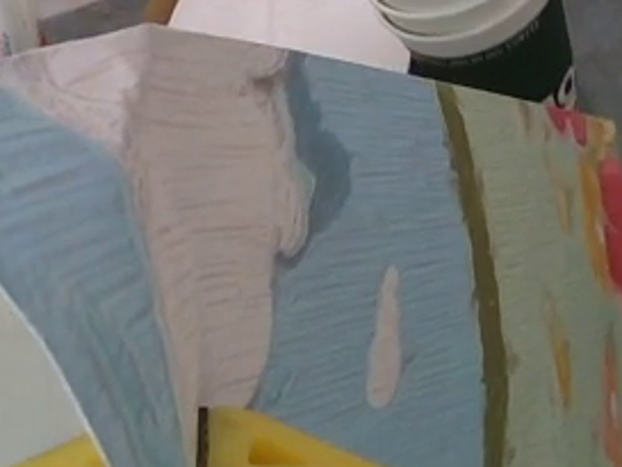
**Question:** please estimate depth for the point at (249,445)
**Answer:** 8.4 centimeters.

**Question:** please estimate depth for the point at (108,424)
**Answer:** 7.0 centimeters.

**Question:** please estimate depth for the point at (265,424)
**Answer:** 8.7 centimeters.

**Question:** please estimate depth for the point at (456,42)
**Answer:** 41.0 centimeters.

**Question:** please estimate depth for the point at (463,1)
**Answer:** 38.8 centimeters.

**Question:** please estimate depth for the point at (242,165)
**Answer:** 11.6 centimeters.

